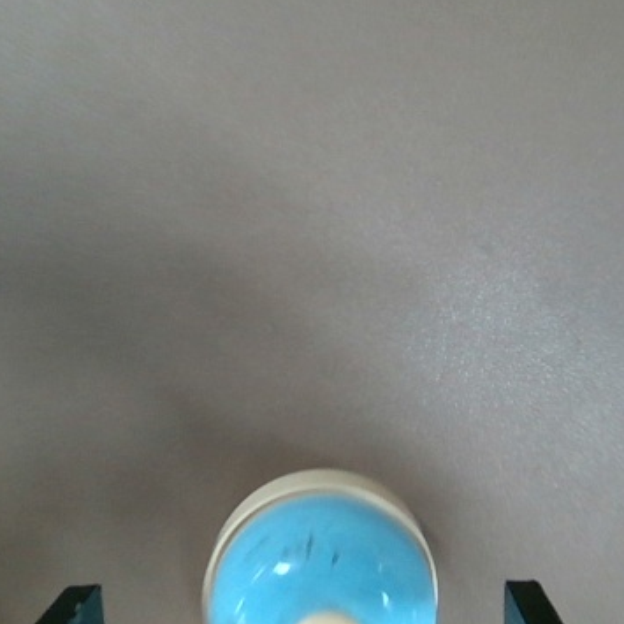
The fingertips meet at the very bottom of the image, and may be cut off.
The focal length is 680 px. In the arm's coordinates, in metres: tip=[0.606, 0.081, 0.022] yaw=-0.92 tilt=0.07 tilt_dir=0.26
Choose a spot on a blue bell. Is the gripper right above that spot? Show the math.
Blue bell: pixel (319, 602)
Where the gripper would land: (303, 594)
Offset right in the picture ≈ 0.003 m
Offset up in the picture ≈ 0.001 m
Picture right, in the arm's axes = (cos(yaw), sin(yaw)) = (cos(-0.92), sin(-0.92)) = (0.606, -0.796)
Picture up, in the arm's axes = (-sin(yaw), cos(yaw)) = (0.796, 0.606)
Move = offset right · picture right + offset up · picture up = 0.003 · (0.606, -0.796) + 0.001 · (0.796, 0.606) = (0.003, -0.002) m
Goal = tip + move = (0.606, 0.081) + (0.003, -0.002) = (0.609, 0.079) m
Distance to move = √(0.003² + (-0.002)²) = 0.004 m
Lined up (within 0.02 m)? 0.004 < 0.02, so yes
